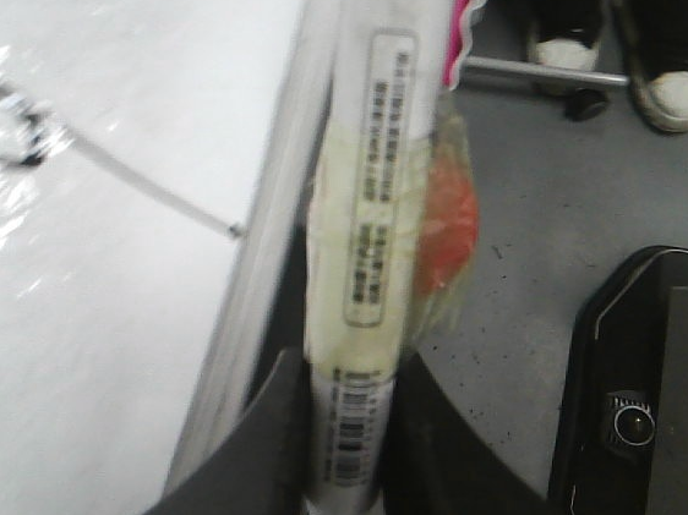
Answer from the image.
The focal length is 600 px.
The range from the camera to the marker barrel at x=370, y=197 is 0.091m.
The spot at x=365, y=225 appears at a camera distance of 0.092m.
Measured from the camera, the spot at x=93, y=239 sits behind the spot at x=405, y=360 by 0.093m.
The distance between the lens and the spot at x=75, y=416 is 0.200m.
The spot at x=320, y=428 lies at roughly 0.104m from the camera.
